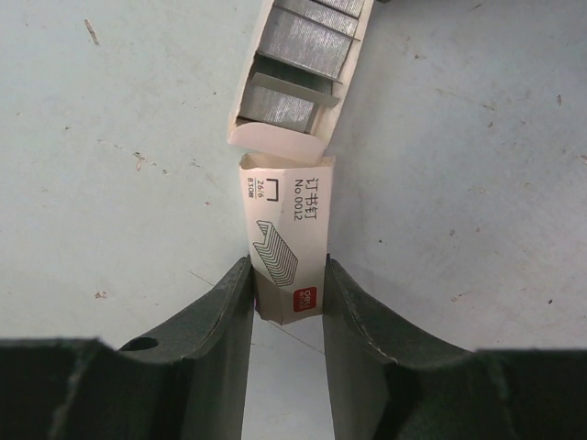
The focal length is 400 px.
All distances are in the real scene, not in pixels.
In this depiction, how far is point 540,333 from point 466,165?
0.100m

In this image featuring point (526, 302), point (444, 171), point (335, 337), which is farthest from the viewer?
point (526, 302)

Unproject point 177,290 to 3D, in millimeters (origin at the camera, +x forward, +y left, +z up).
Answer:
(155, 46, -27)

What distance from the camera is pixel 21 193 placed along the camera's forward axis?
0.132 m

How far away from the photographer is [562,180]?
0.153 meters

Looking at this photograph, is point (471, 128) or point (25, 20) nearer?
point (25, 20)

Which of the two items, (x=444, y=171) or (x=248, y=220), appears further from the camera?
(x=444, y=171)

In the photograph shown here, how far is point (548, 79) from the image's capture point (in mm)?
136

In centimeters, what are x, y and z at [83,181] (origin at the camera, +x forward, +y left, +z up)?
(13.3, 7.1, 1.3)

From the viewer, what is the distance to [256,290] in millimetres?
135

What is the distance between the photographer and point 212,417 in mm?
65

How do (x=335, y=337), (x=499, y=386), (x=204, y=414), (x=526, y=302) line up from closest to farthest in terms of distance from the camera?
(x=499, y=386) < (x=204, y=414) < (x=335, y=337) < (x=526, y=302)

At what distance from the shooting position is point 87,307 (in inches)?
6.05

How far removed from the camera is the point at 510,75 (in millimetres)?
134

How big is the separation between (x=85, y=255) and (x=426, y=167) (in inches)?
5.07

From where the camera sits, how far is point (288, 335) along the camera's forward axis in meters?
0.171

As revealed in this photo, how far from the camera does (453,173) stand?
5.78 inches

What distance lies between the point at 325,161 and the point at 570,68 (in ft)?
0.306

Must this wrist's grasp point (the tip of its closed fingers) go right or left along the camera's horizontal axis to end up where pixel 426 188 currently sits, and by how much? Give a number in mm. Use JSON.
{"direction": "right", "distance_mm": 52}

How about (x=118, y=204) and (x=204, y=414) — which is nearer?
(x=204, y=414)

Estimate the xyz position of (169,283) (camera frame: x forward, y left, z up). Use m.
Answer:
(0.153, 0.048, -0.025)

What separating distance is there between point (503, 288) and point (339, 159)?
97 millimetres

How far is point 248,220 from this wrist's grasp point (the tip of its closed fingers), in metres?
0.032

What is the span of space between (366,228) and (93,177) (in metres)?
0.099

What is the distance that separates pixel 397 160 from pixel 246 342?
81 mm

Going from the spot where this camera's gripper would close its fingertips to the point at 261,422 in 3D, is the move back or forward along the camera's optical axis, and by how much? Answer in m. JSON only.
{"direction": "forward", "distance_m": 0.043}

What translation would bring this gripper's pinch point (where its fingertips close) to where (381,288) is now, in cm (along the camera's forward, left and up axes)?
(1.6, -3.9, -1.2)
